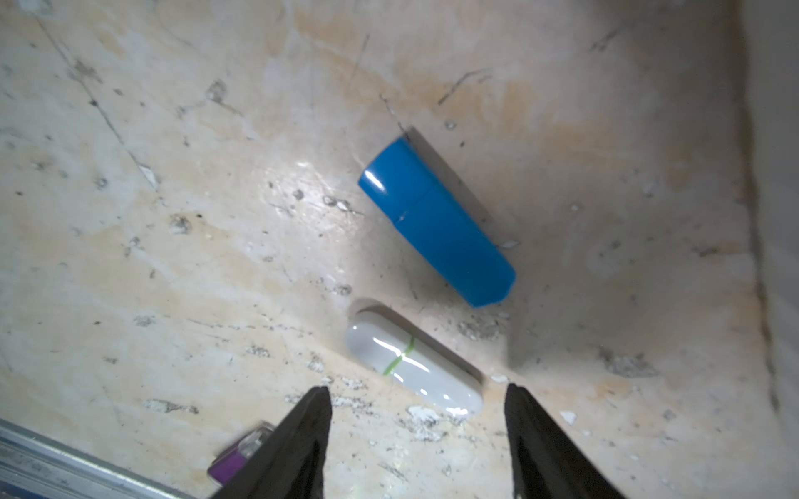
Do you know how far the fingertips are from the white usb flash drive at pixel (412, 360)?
~1.4 centimetres
